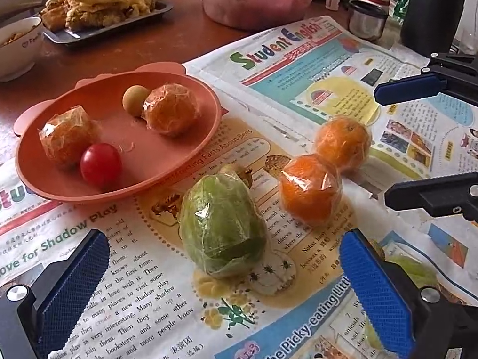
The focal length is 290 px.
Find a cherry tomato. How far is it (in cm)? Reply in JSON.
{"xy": [101, 164], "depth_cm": 17.1}
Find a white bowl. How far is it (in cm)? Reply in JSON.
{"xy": [7, 48], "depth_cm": 25.7}
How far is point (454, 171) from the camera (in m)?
0.206
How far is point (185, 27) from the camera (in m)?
0.400
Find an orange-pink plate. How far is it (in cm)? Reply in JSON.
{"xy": [54, 184], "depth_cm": 17.0}
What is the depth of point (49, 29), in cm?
41.2
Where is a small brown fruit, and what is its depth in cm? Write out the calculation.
Pixel: (135, 98)
Edges: (129, 114), (139, 85)
Span in the image = sqrt((139 - 129)^2 + (114 - 85)^2) = 31 px
Actual span: about 2.5 cm
Depth = focal length * actual span / span in the image = 290 * 2.5 / 31 = 23.4 cm
